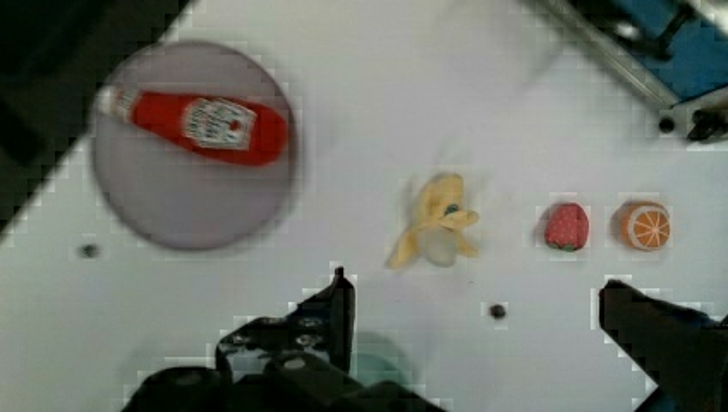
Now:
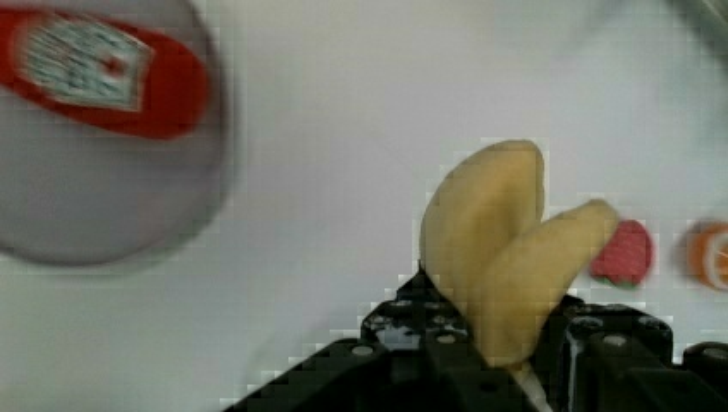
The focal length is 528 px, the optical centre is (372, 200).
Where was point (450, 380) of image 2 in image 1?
on the gripper
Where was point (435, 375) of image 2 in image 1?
on the gripper
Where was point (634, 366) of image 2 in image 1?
on the gripper
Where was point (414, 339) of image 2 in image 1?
on the gripper
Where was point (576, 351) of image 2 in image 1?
on the gripper
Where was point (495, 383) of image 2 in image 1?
on the gripper
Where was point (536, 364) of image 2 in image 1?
moved
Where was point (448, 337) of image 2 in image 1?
on the gripper
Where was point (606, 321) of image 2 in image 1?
on the gripper
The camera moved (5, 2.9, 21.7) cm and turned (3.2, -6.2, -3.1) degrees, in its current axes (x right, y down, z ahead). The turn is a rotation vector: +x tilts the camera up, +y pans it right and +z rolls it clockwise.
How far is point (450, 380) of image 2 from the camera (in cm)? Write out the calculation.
In image 1: it moves with the camera, so can't triangulate
Depth ≈ 8.9 cm
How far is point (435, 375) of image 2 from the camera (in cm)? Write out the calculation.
In image 1: it moves with the camera, so can't triangulate
Depth ≈ 9.5 cm
